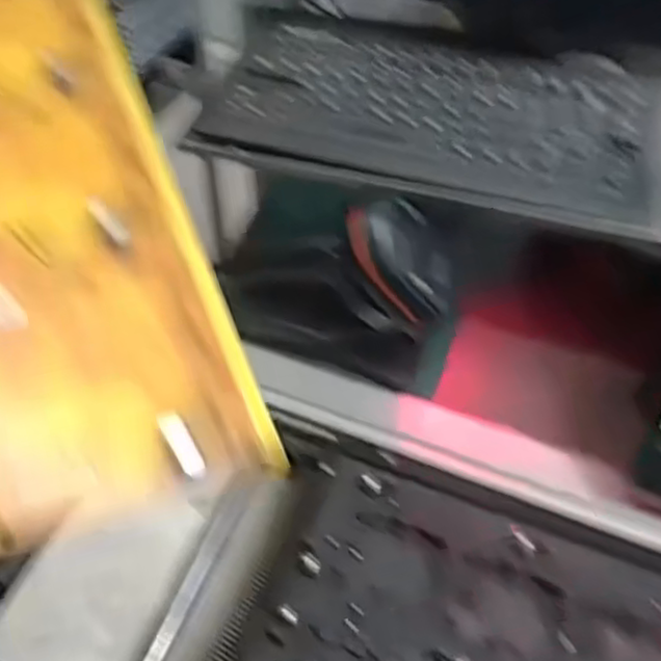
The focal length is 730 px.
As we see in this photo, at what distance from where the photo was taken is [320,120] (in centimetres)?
51.9

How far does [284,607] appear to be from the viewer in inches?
18.26

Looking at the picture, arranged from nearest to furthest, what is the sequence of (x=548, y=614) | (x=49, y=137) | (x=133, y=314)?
(x=133, y=314), (x=49, y=137), (x=548, y=614)

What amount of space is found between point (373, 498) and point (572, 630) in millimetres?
135

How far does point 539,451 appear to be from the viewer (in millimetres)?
527

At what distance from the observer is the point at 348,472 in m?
0.526

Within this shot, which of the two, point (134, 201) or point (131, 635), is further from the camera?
point (131, 635)

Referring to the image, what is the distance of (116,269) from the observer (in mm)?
200

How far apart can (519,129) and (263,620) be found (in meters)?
0.357

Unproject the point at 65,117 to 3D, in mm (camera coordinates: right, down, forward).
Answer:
(-86, -69, 225)

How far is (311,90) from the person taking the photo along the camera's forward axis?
21.03 inches

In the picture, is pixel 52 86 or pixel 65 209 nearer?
pixel 65 209

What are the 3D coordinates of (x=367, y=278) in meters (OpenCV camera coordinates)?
(0.021, -0.035, 0.492)

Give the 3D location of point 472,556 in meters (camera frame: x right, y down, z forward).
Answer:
(0.086, 0.142, 0.498)

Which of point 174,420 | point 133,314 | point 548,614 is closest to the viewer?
point 174,420

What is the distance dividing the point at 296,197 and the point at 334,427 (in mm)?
235

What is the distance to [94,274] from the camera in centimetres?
19.8

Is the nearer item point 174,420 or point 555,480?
point 174,420

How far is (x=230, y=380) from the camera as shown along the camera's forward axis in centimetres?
19.0

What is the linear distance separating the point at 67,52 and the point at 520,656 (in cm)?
41.0

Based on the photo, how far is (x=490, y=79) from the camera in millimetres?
539

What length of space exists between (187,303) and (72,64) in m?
0.104

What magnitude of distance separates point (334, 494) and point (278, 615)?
9.1cm
